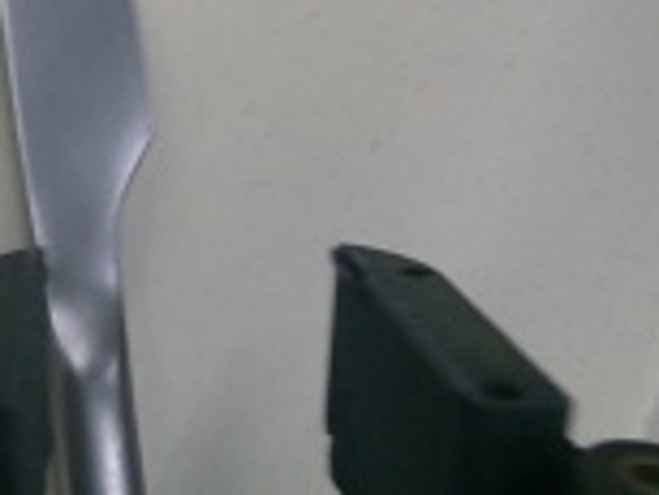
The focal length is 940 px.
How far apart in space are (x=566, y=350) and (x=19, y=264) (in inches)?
4.90

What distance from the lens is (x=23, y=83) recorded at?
133 mm

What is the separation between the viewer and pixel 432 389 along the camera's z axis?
0.270 feet

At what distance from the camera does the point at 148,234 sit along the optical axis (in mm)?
145

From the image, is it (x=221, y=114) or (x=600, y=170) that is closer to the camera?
(x=221, y=114)

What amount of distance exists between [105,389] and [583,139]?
0.370 feet

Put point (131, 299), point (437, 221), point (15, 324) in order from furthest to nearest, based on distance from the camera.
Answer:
1. point (437, 221)
2. point (131, 299)
3. point (15, 324)

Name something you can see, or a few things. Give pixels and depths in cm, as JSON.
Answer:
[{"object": "knife", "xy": [79, 131], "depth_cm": 13.7}]

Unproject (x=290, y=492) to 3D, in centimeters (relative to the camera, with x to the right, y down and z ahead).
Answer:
(-0.7, 4.1, 15.7)

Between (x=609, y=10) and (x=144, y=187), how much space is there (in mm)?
112

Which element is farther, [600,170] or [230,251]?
[600,170]

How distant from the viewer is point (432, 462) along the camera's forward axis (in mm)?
82

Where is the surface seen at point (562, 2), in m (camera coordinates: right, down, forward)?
(0.044, -0.049, 0.200)

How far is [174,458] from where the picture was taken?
0.475 ft

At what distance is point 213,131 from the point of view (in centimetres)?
15.3

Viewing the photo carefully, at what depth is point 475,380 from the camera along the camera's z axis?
3.15 inches

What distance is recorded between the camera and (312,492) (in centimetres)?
15.9
